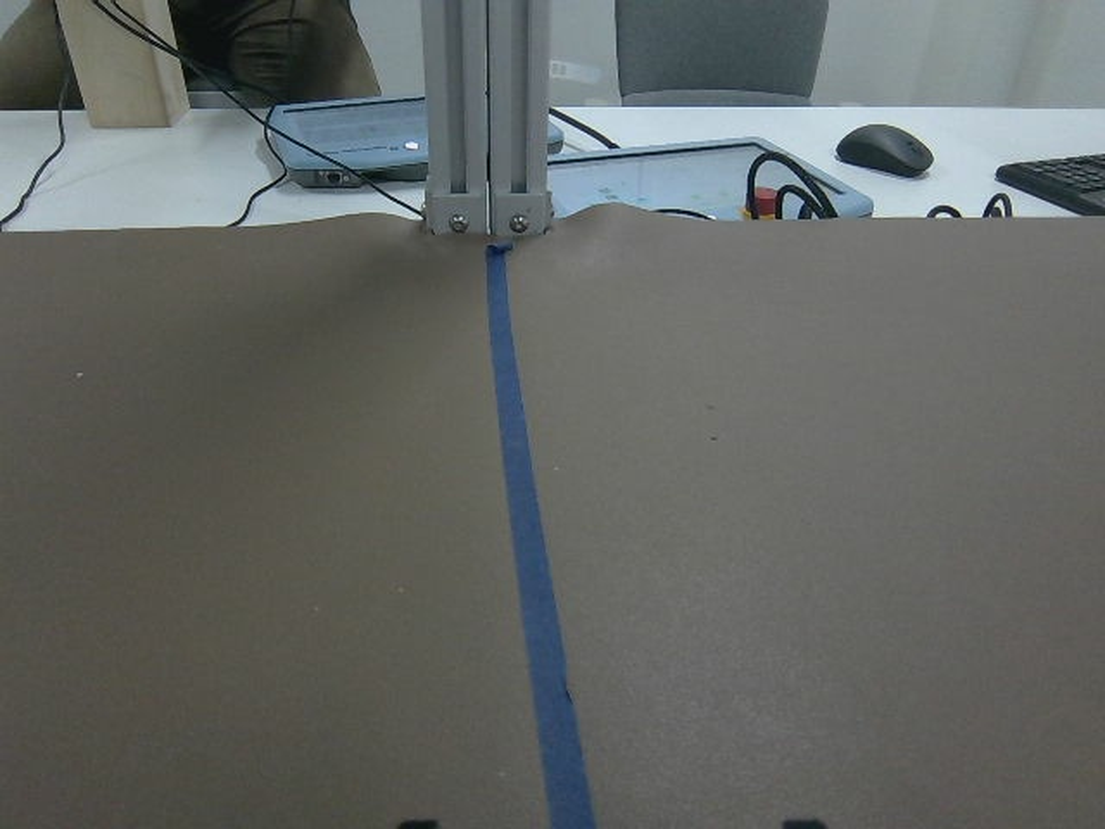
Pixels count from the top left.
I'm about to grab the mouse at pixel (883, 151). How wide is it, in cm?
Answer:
5.0 centimeters.
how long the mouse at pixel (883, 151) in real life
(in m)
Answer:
0.092 meters.
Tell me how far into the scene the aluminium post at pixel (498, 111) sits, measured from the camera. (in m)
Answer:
0.403 meters.
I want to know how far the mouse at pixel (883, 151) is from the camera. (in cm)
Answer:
82.6 centimeters.
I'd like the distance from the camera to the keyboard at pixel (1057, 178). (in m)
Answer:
0.788 meters.
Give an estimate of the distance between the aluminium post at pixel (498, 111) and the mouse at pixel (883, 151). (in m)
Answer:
0.573 meters.
